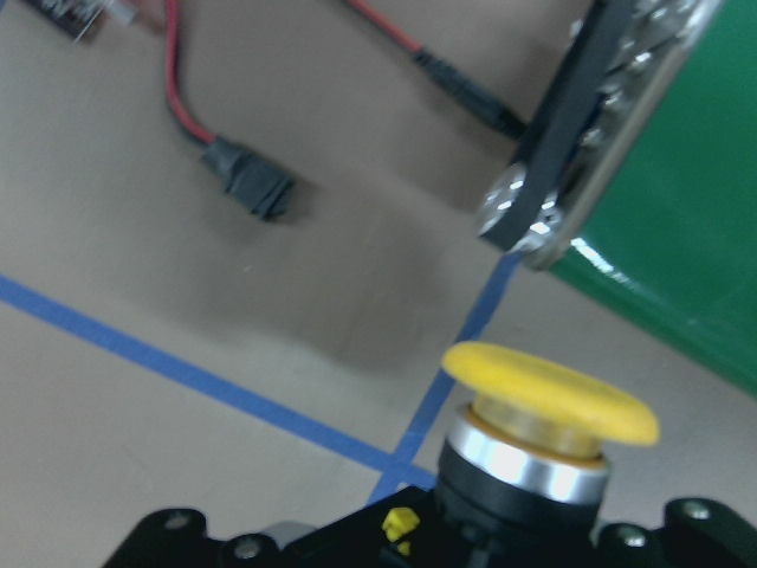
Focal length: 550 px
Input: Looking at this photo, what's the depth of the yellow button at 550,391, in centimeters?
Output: About 11.9 centimeters.
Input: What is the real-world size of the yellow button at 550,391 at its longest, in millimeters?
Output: I'd say 50 millimeters.
